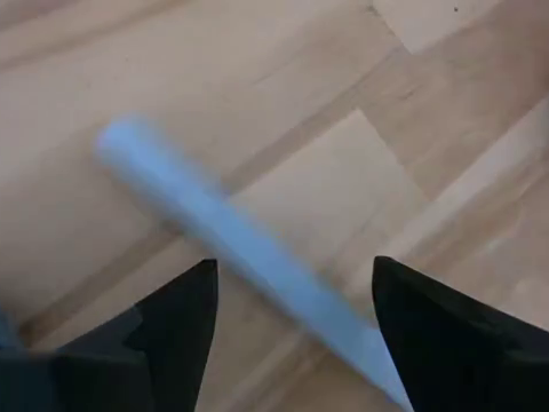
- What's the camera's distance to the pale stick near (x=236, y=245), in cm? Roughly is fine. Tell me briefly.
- Along the camera's viewing axis, the pale stick near (x=236, y=245) is 11 centimeters out.
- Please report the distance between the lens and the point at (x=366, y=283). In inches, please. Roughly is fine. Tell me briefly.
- In this image, the depth of the point at (x=366, y=283) is roughly 5 inches.
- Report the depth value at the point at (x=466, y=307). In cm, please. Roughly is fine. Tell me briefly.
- The z-distance from the camera to the point at (x=466, y=307) is 7 centimeters.
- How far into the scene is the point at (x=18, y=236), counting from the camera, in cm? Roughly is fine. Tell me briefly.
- The distance between the lens and the point at (x=18, y=236) is 10 centimeters.
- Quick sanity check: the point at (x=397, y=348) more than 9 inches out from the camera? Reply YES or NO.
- NO.
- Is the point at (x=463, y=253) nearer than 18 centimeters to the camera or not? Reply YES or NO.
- YES.
